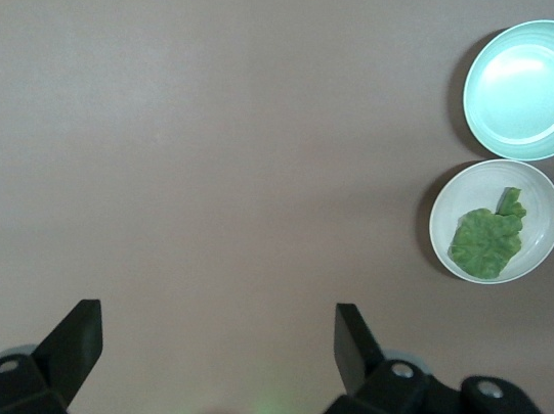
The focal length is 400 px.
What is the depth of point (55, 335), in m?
0.126
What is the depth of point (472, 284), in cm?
64.3
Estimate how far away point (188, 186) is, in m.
0.628
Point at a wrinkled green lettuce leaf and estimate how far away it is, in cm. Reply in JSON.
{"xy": [487, 240], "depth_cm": 61.4}
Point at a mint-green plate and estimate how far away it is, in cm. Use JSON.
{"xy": [517, 81], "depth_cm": 58.0}
